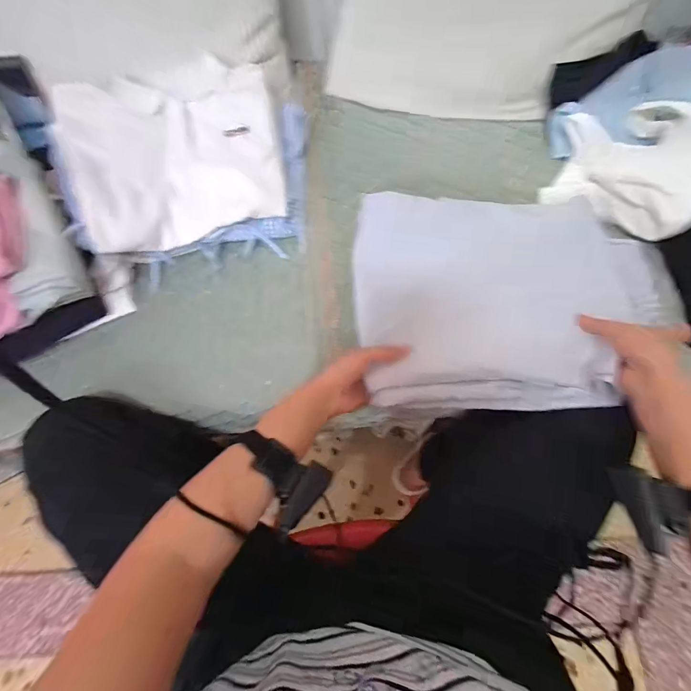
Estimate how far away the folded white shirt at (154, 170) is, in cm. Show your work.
Edges: (54, 160), (283, 160)
Physical span ≈ 35.5 cm
Span in the image = 283 - 54 = 229 px
Focal length ≈ 360 px
Depth = focal length × physical span / span in the image = 360 × 35.5 / 229 = 55.8 cm
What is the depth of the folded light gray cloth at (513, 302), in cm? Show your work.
Edges: (354, 294), (676, 312)
Physical span ≈ 41.9 cm
Span in the image = √((676 - 354)² + (312 - 294)²) = 323 px
Depth = focal length × physical span / span in the image = 360 × 41.9 / 323 = 46.7 cm
